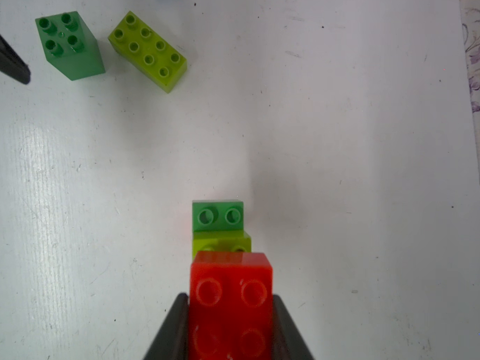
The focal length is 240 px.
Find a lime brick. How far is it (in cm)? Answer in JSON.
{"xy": [136, 41], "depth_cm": 21.2}
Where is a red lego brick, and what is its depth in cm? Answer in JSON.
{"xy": [231, 277], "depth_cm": 8.7}
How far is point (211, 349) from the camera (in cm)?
8.2
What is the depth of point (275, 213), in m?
0.25
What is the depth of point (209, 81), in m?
0.24
